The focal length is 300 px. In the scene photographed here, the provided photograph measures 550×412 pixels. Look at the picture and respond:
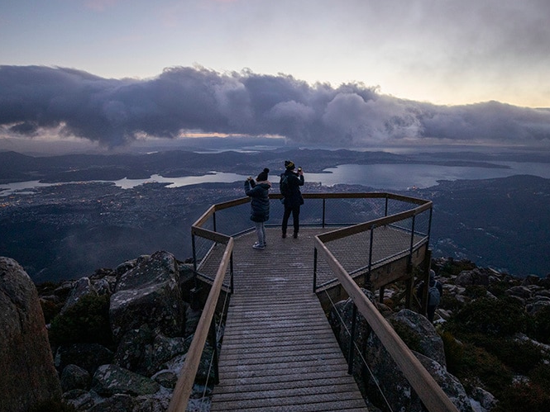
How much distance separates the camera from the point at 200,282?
308 inches

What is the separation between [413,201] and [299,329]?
6429 mm

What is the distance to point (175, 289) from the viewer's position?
707 centimetres

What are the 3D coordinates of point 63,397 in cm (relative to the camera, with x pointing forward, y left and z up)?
(451, 302, -276)

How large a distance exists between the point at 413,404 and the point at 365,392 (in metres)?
0.72

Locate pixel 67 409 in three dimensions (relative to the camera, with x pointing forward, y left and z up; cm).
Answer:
(379, 249, -247)

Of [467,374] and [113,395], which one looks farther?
[467,374]

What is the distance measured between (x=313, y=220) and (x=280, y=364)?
67953 millimetres

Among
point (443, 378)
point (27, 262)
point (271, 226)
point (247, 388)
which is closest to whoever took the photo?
point (247, 388)

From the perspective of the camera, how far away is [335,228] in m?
12.0

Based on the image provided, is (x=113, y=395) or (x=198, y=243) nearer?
(x=113, y=395)

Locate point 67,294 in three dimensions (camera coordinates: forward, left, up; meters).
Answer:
(11.84, 7.82, -3.38)

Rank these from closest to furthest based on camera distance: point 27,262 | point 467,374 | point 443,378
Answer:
point 443,378 → point 467,374 → point 27,262

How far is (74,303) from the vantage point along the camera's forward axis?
699cm

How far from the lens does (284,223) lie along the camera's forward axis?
32.9 feet

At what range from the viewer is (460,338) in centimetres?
940

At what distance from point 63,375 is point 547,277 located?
103ft

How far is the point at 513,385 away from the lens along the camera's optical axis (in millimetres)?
6143

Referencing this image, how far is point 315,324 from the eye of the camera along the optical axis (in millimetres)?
5577

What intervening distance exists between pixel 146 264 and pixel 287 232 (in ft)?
16.7

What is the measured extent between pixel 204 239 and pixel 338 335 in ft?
13.1

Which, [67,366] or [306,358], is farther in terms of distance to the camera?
[67,366]

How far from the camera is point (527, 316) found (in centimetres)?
1057
